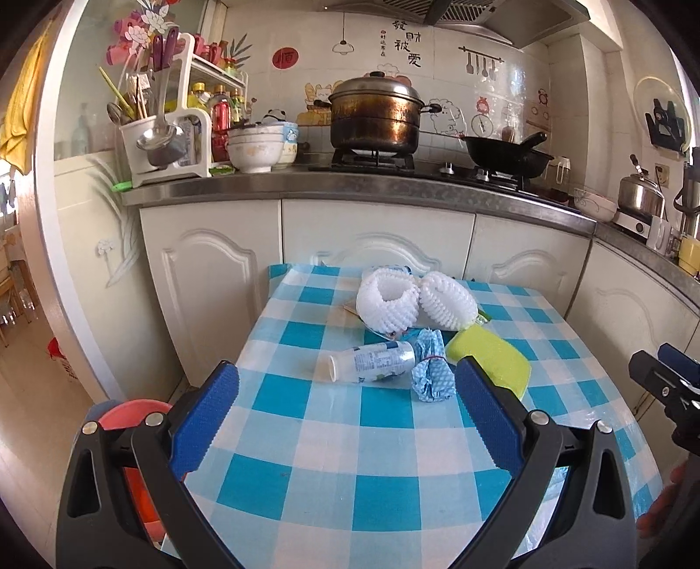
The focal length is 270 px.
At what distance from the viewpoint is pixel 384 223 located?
533 millimetres

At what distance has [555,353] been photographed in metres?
0.342

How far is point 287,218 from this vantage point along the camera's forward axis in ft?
1.750

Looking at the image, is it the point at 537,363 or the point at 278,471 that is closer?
the point at 278,471

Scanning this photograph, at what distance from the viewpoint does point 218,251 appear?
1.868ft

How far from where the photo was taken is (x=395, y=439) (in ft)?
0.750

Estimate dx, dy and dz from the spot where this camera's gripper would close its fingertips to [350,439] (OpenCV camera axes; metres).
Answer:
(0.005, 0.113, 0.097)

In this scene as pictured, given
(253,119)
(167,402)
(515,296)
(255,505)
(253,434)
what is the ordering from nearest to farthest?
(255,505) → (253,434) → (515,296) → (167,402) → (253,119)

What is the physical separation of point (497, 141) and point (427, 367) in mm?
656

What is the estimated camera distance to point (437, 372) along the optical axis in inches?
10.67

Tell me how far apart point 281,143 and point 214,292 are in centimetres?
39.3

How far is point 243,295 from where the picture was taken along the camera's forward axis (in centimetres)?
62.1

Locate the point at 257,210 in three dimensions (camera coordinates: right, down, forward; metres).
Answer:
(-0.187, -0.157, 0.526)

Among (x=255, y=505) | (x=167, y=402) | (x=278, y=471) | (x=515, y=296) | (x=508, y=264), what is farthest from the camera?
(x=167, y=402)

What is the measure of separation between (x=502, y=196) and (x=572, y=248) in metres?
0.304

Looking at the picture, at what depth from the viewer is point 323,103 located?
0.660 meters

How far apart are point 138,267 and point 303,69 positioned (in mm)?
913

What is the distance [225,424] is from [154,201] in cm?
54.3

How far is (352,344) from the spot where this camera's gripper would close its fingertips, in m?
0.230

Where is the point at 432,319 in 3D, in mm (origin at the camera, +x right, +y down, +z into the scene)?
(118, 46, 350)

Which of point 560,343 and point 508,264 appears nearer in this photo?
point 560,343

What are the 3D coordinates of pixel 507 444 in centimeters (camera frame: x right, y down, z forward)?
(5.0, 4.9, 6.2)

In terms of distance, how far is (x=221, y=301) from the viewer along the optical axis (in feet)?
2.067

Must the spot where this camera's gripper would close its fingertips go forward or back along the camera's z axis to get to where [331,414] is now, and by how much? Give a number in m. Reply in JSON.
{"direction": "forward", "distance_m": 0.123}

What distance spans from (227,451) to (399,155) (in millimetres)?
767

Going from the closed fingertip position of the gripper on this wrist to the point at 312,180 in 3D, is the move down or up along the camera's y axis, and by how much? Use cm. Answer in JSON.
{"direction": "up", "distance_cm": 23.2}

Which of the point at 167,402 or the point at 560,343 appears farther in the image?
the point at 167,402
